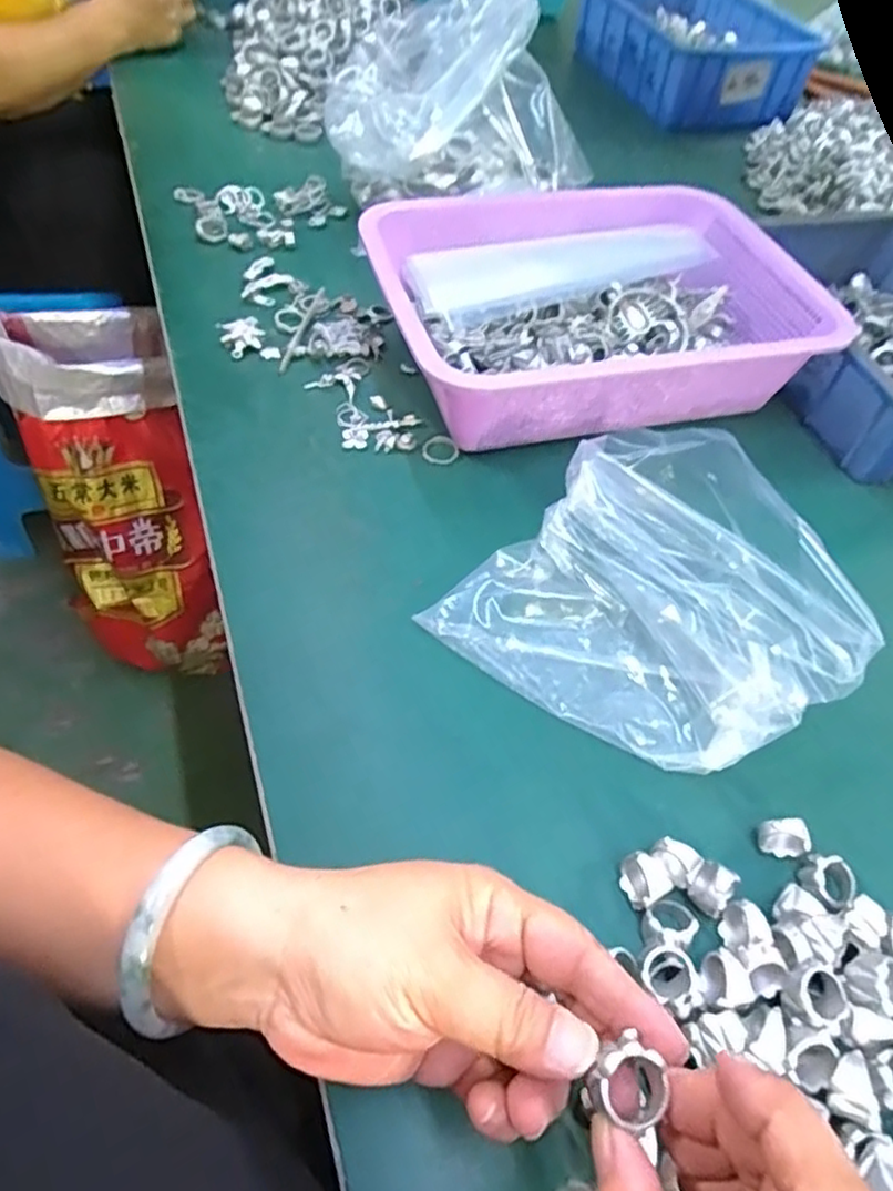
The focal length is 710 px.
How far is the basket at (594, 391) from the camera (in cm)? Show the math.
Endpoints: (413, 357), (835, 298)
Real size ≈ 31.5 cm
Size in the image = √((835 - 413)² + (357 - 298)²) = 426 px
Depth = focal length × real size / size in the image = 710 × 31.5 / 426 = 52.5 cm
